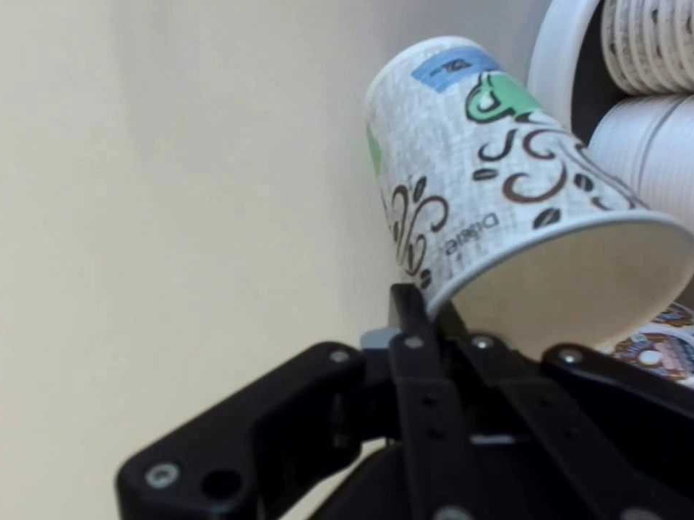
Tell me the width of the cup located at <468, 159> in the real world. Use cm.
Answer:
Around 6.5 cm across.
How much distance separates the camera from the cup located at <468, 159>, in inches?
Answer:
The camera is 6.1 in from the cup located at <468, 159>.
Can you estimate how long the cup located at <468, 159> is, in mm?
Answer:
About 126 mm.
